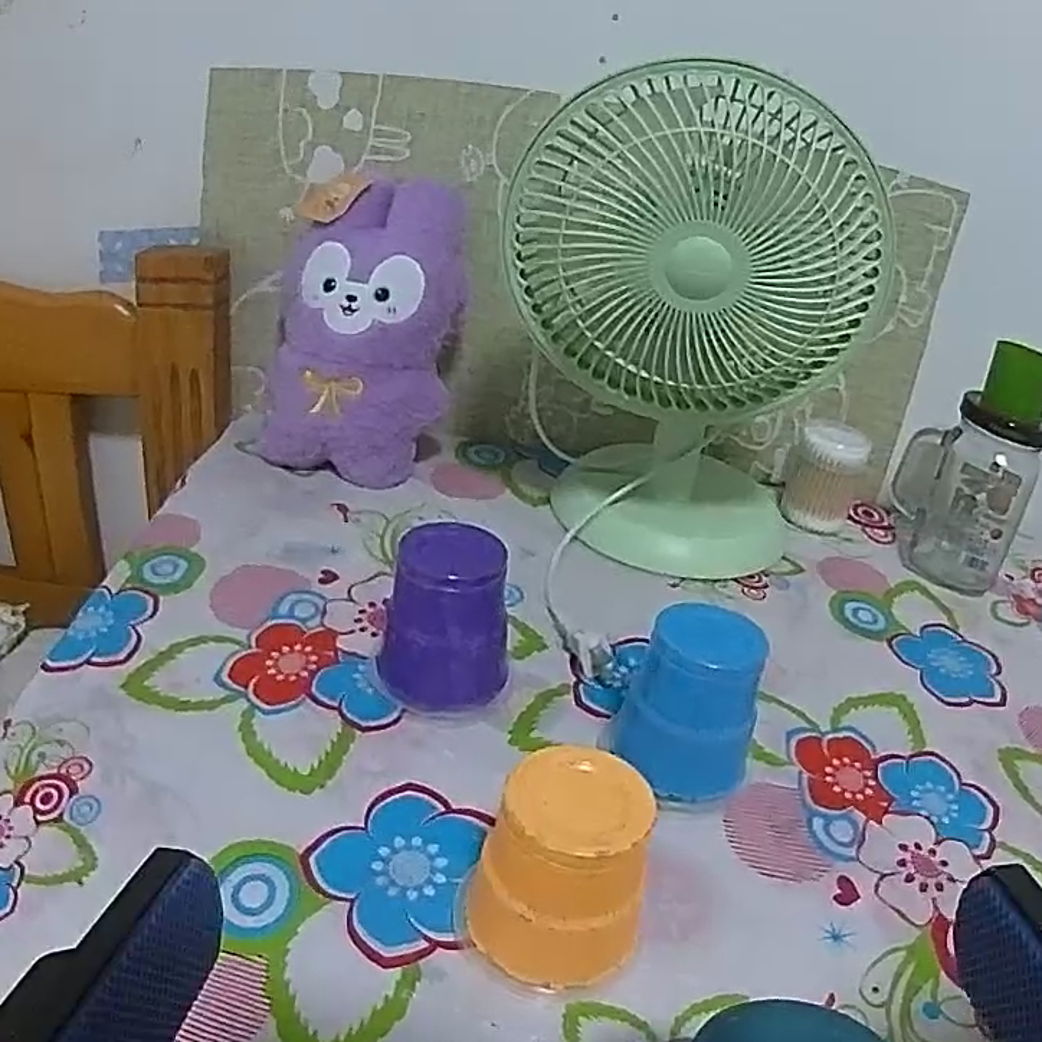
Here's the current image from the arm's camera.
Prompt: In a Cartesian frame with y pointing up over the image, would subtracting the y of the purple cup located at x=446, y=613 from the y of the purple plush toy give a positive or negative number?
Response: Positive.

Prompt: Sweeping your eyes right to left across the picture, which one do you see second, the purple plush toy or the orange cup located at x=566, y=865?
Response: The purple plush toy.

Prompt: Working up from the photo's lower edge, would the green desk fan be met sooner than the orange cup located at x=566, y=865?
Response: No.

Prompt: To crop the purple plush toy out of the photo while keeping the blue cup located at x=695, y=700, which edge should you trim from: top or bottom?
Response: Top.

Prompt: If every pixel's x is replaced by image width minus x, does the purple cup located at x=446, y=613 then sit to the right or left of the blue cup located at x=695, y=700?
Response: Right.

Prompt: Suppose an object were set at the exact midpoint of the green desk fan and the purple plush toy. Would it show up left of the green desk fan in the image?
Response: Yes.

